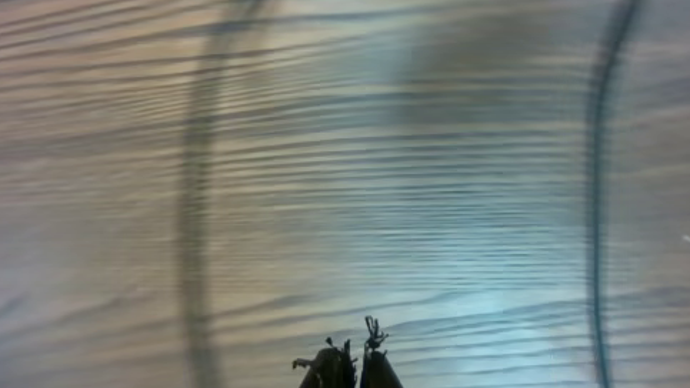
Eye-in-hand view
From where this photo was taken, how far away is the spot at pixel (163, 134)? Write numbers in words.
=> twenty centimetres
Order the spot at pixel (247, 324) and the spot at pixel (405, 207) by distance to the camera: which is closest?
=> the spot at pixel (405, 207)
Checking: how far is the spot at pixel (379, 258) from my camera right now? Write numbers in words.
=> twenty centimetres
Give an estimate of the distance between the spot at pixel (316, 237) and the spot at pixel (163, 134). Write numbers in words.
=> eight centimetres
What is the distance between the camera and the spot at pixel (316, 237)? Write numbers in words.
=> twenty-one centimetres
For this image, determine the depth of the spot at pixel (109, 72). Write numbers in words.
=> twenty centimetres
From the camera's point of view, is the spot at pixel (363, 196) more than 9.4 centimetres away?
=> yes
